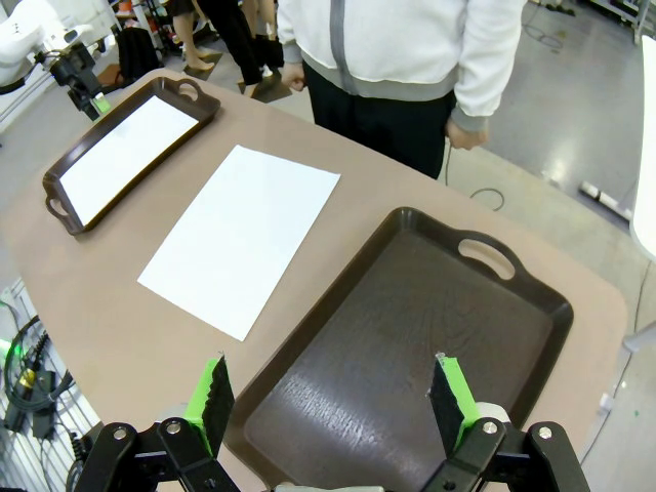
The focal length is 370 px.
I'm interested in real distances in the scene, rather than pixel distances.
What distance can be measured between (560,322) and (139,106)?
2.784 ft

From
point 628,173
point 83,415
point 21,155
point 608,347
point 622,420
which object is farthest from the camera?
point 21,155

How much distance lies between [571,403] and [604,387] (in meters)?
0.050

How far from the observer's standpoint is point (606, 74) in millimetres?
1785

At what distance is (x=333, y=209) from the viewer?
21.29 inches

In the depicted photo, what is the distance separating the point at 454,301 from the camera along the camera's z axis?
43.7cm

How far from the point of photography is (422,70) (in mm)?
510

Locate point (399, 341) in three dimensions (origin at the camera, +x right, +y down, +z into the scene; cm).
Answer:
(9.3, 10.1, 43.5)

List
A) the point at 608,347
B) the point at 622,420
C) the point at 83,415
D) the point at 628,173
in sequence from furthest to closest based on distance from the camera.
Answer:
1. the point at 628,173
2. the point at 622,420
3. the point at 83,415
4. the point at 608,347

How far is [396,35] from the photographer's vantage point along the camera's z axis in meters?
0.467

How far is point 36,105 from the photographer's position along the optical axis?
2.607 meters

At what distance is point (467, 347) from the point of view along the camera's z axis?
1.330 ft

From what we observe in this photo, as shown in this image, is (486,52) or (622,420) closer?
(486,52)

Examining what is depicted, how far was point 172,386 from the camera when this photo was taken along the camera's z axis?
428mm

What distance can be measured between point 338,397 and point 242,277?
20.0 centimetres

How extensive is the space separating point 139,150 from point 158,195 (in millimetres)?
134

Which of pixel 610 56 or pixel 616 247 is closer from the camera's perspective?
pixel 616 247

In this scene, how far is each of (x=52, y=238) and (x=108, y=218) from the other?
0.482ft

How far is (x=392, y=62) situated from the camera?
1.665ft

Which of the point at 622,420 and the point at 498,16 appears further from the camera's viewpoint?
the point at 622,420

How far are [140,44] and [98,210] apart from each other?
2188 millimetres

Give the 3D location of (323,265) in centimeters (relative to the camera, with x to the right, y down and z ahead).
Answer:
(0.2, 1.2, 50.4)

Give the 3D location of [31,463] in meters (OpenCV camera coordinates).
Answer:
(-0.588, 0.417, 0.497)
